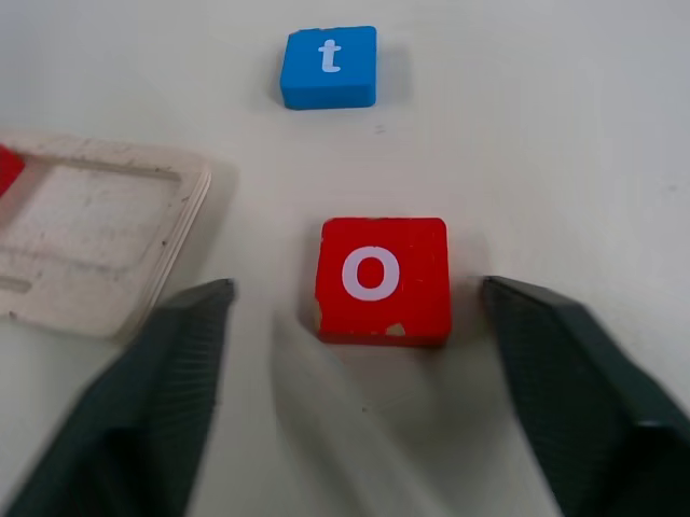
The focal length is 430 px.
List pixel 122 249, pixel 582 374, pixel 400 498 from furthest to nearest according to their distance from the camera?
pixel 122 249, pixel 400 498, pixel 582 374

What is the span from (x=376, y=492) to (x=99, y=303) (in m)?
0.087

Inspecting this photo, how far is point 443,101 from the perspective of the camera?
14.0 centimetres

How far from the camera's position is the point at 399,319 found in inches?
3.86

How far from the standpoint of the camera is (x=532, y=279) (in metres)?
0.106

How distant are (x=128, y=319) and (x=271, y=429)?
1.87 inches

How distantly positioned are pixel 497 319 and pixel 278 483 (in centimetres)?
5.9

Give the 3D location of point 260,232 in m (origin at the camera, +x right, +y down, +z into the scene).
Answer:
(-0.023, -0.007, 0.123)

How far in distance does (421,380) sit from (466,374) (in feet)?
0.035

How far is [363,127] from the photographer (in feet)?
0.458

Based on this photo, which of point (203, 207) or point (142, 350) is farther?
point (203, 207)

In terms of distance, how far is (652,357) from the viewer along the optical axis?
0.308 feet

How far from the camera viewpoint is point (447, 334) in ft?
0.314

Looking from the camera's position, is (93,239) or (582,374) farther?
(93,239)

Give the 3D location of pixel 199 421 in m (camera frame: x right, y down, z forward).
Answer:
(-0.025, 0.030, 0.077)

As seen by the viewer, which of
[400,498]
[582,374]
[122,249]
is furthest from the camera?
[122,249]

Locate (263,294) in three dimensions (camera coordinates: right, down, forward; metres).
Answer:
(-0.020, 0.010, 0.113)

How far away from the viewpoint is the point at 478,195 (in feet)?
0.396

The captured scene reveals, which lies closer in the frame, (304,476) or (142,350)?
(142,350)

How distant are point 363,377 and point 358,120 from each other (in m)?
0.084

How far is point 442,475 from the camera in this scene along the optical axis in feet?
0.297

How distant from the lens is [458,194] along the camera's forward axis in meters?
0.122

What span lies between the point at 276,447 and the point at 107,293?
64mm
